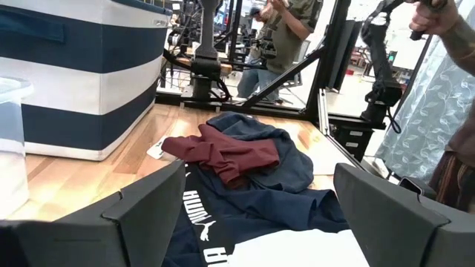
1. Hand placement for shoving the white tag located at (156,152) away from the gripper: left or right side of it, from the camera's view?
[A] right
[B] left
[A]
2. Would a small rightward shift of the gripper, as seen by the wrist camera, take it away from or toward the white tag located at (156,152)?
[A] away from
[B] toward
[A]
